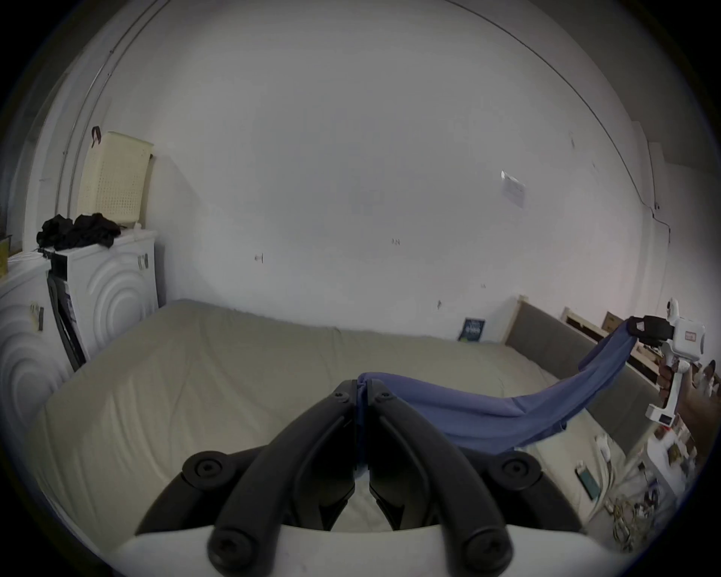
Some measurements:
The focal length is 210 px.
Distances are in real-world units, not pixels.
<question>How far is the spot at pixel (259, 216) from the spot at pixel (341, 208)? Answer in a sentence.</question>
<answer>The vector from the spot at pixel (259, 216) to the spot at pixel (341, 208) has a length of 15.5 in.</answer>
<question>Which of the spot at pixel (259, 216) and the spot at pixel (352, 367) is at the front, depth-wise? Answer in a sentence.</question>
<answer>Between the spot at pixel (352, 367) and the spot at pixel (259, 216), the nearer to the camera turns out to be the spot at pixel (352, 367).</answer>
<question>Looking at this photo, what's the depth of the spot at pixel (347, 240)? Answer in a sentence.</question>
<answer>Seen from the camera, the spot at pixel (347, 240) lies at a depth of 39.0 in.</answer>
